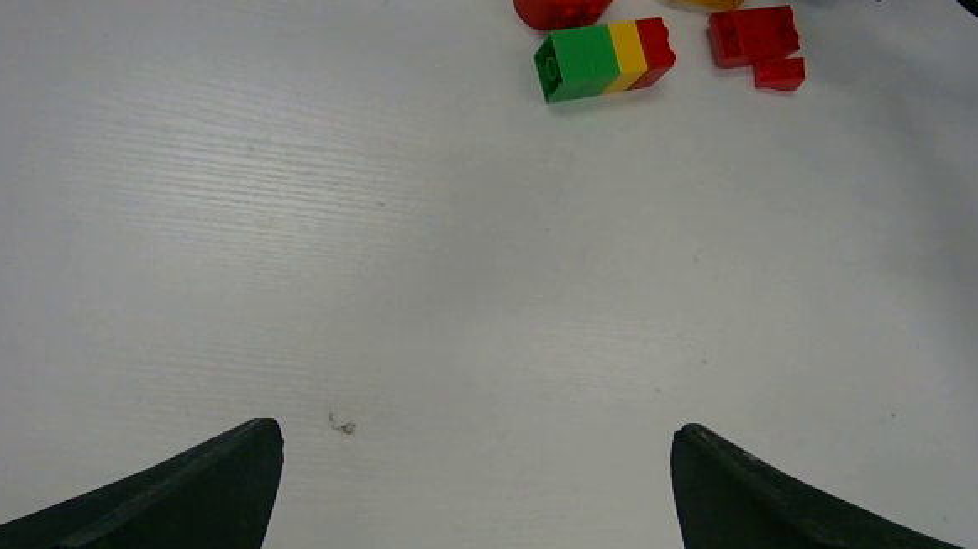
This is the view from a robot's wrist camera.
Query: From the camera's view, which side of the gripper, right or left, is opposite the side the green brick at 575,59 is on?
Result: left
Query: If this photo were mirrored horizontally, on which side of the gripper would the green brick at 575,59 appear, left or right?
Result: left
